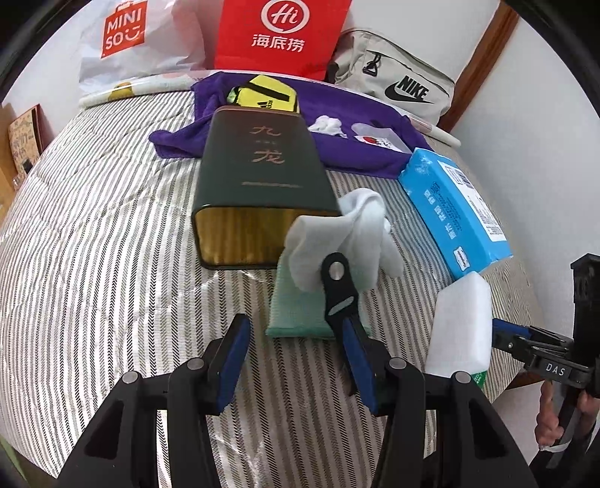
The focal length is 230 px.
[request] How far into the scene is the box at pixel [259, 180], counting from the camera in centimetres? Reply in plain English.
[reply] I'd say 11 cm.
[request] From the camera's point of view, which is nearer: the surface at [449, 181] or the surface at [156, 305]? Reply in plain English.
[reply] That's the surface at [156, 305].
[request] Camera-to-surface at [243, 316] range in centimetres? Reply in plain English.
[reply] Its depth is about 11 cm.
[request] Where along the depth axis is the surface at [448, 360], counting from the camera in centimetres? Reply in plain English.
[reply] It's about 13 cm away.
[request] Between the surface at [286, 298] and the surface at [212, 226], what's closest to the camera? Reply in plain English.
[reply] The surface at [212, 226], by the look of it.
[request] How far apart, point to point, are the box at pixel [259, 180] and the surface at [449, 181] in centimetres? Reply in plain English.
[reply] Just about 21 cm.
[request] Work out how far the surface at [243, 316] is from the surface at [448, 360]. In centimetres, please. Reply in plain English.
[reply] Roughly 14 cm.
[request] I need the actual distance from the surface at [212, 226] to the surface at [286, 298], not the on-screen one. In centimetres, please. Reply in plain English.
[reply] Somewhere around 6 cm.
